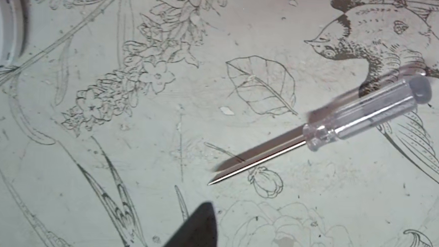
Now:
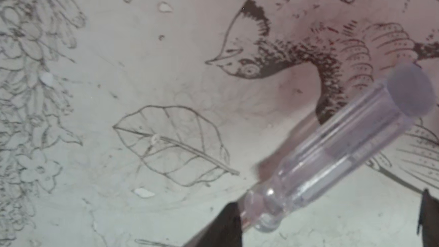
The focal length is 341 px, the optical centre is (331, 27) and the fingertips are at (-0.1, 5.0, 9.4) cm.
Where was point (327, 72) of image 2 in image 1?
[374, 67]
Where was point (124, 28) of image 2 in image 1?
[262, 5]
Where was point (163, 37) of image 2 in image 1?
[284, 19]
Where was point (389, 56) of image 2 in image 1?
[410, 69]
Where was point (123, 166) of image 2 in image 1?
[221, 89]
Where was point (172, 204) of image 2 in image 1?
[243, 123]
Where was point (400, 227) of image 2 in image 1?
[385, 173]
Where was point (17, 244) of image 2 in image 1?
[108, 125]
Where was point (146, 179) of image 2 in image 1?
[232, 102]
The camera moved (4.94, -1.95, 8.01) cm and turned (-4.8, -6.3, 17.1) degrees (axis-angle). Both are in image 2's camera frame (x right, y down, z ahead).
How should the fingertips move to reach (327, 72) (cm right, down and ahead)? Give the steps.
Match in image 1: (374, 67)
Lens distortion: small
Without the rotation = (374, 67) rotated by (4.8, 6.3, -17.1) degrees = (418, 19)
Disparity in x = 418 - 327 = 91 px
Pixels from centre = 418 - 331 = 87 px
Depth = (focal length · move right - pixels from centre · move ahead) / disparity = (341 · 4.94 - 87 · 8.01) / 91 = (1684.54 - 696.87) / 91 = 987.67 / 91 = 10.9 cm
Right of the camera = (x - centre x) · depth / focal length = (327 - 331) · 10.9 / 341 = -0.1 cm
Down from the camera = (y - centre y) · depth / focal length = (72 - 27) · 10.9 / 341 = 1.4 cm
From the fingertips = (right, down, depth) - fingertips = (-0.1, 1.4, 10.9) - (-0.1, 5.0, 9.4) = (0.0, -3.6, 1.5) cm
Would closing now pinch that exact spot? no
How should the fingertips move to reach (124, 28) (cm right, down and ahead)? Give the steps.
Match in image 1: (262, 5)
Lens distortion: small
Without the rotation = (262, 5) rotated by (4.8, 6.3, -17.1) degrees = (292, -7)
Disparity in x = 292 - 124 = 168 px
Pixels from centre = 292 - 331 = -39 px
Depth = (focal length · move right - pixels from centre · move ahead) / disparity = (341 · 4.94 - (-39) · 8.01) / 168 = (1684.54 - (-312.39)) / 168 = 1996.93 / 168 = 11.9 cm
Right of the camera = (x - centre x) · depth / focal length = (124 - 331) · 11.9 / 341 = -7.2 cm
Down from the camera = (y - centre y) · depth / focal length = (28 - 27) · 11.9 / 341 = 0.0 cm
From the fingertips = (right, down, depth) - fingertips = (-7.2, 0.0, 11.9) - (-0.1, 5.0, 9.4) = (-7.1, -5.0, 2.5) cm
Would closing now pinch that exact spot? no
